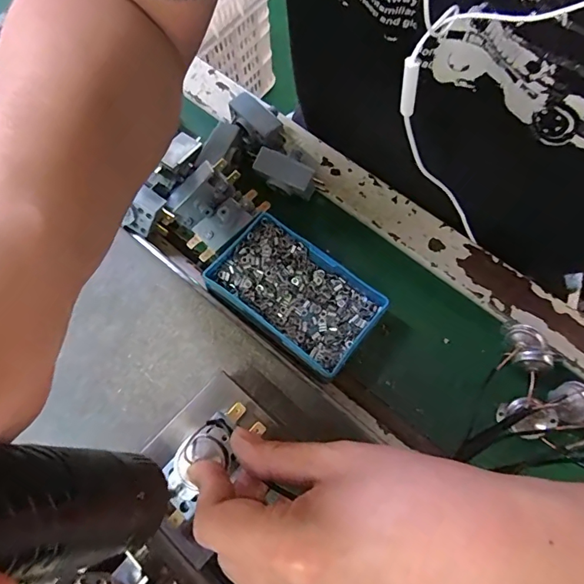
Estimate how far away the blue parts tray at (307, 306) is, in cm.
32.0
